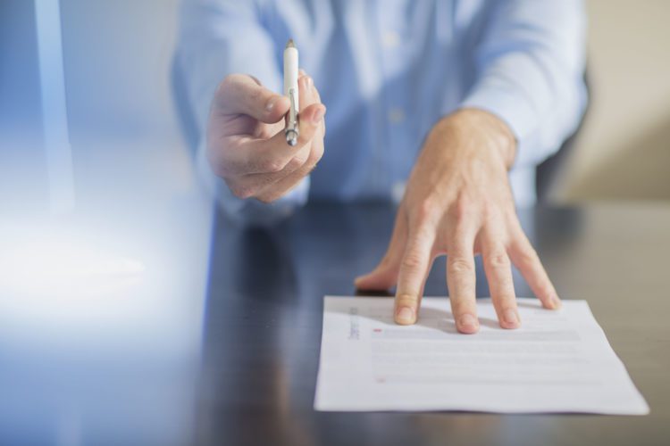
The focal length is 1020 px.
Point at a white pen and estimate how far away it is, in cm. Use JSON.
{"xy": [291, 92], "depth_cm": 84.0}
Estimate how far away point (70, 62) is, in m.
0.911
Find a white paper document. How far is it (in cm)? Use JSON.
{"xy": [470, 360], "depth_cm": 81.5}
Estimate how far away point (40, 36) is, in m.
0.872
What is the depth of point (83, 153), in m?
0.977
